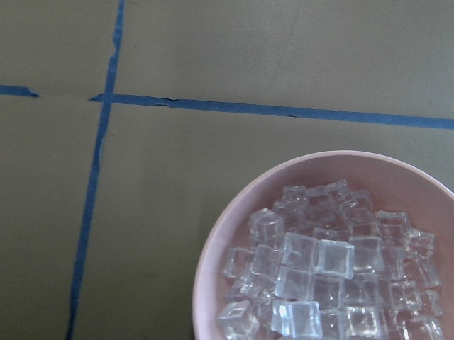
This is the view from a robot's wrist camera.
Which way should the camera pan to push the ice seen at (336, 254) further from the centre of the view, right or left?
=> left
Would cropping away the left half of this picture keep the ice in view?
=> yes
